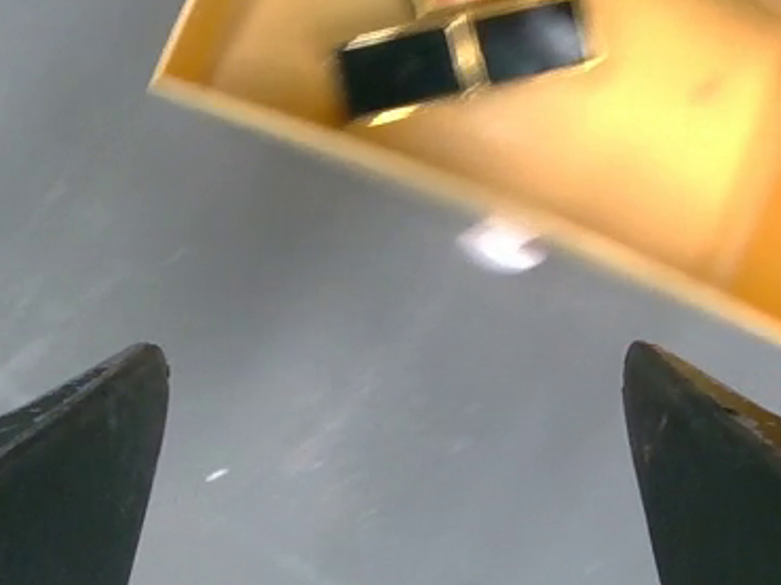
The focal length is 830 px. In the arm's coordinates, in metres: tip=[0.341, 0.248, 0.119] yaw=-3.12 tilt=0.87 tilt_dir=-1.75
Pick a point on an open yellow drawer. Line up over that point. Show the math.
Open yellow drawer: at (701, 138)
Spot straight below the gripper: (320, 310)
Error right in the picture ~ 0.122 m
Error up in the picture ~ 0.054 m
Picture right, in the arm's axes = (cos(yaw), sin(yaw)) = (cos(-3.12), sin(-3.12)) = (-1.000, -0.022)
Picture up, in the arm's axes = (-sin(yaw), cos(yaw)) = (0.022, -1.000)
Move = error right * picture right + error up * picture up = 0.122 * (-1.000, -0.022) + 0.054 * (0.022, -1.000) = (-0.121, -0.057) m
Target = tip + move = (0.341, 0.248) + (-0.121, -0.057) = (0.220, 0.191) m
Length of the move = sqrt((-0.121)**2 + (-0.057)**2) = 0.134 m
Lined up to begin with (within 0.02 m)? 0.134 >= 0.02, so no
